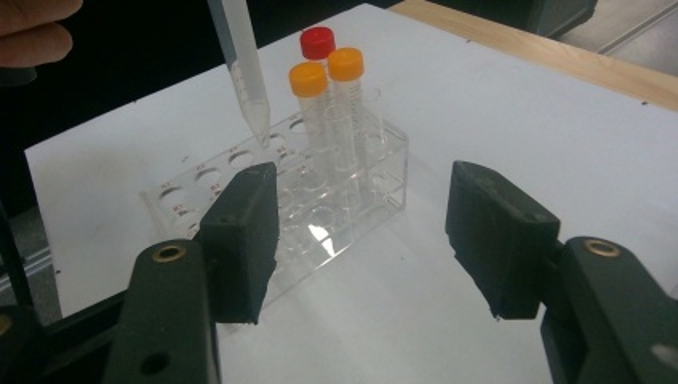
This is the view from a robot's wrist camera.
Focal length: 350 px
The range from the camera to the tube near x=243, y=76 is 16.8 cm.
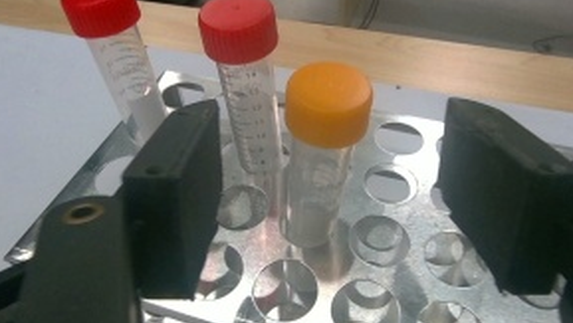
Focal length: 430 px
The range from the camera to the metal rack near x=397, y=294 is 12.4 cm.
